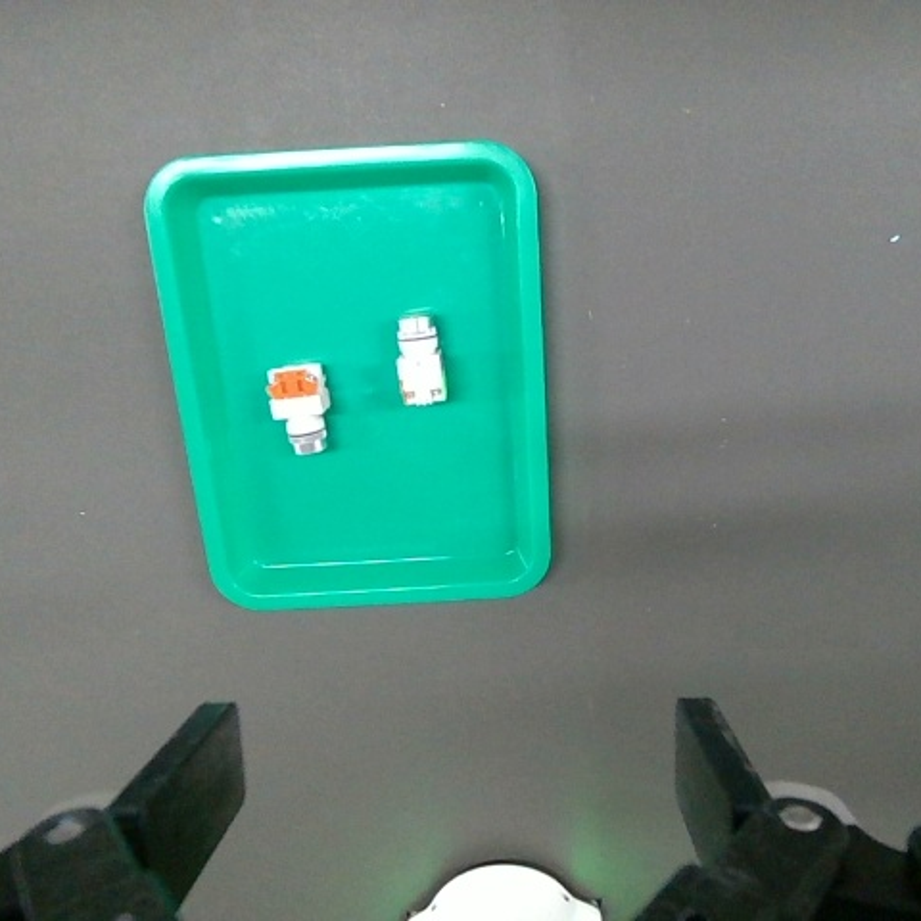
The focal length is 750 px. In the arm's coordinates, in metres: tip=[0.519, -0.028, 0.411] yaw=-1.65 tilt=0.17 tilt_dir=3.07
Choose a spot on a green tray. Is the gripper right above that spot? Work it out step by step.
Green tray: at (292, 258)
Spot straight below the gripper: (493, 409)
Error right in the image ≈ -0.140 m
Error up in the image ≈ 0.114 m
Image right, in the arm's axes = (cos(yaw), sin(yaw)) = (cos(-1.65), sin(-1.65)) = (-0.079, -0.997)
Image up, in the arm's axes = (-sin(yaw), cos(yaw)) = (0.997, -0.079)
Move = error right * image right + error up * image up = -0.140 * (-0.079, -0.997) + 0.114 * (0.997, -0.079) = (0.125, 0.131) m
Goal = tip + move = (0.519, -0.028) + (0.125, 0.131) = (0.644, 0.103) m
Distance to move = sqrt(0.125^2 + 0.131^2) = 0.181 m
Lined up (within 0.02 m)? 0.181 >= 0.02, so no
